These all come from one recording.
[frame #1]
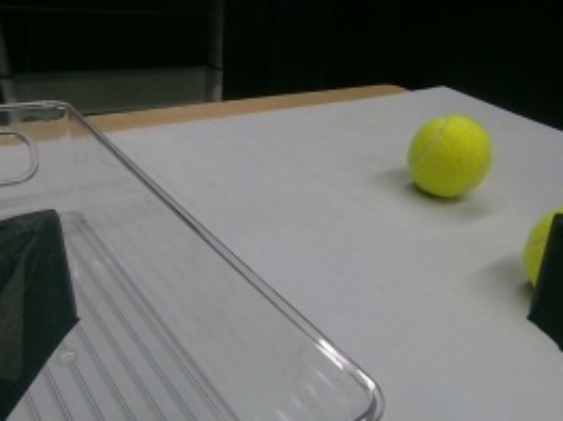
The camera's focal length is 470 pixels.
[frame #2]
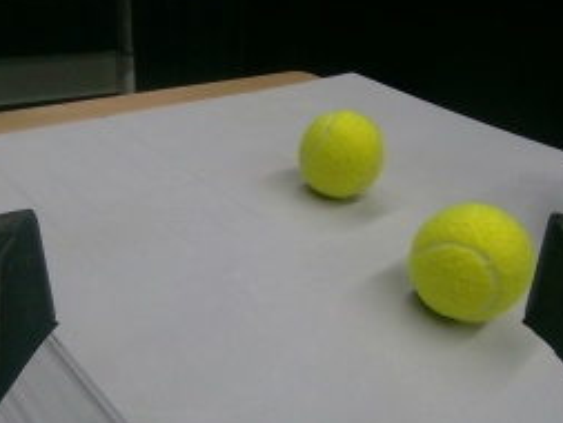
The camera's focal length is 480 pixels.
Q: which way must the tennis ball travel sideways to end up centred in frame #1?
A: Left.
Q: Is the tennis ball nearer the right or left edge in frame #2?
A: Right.
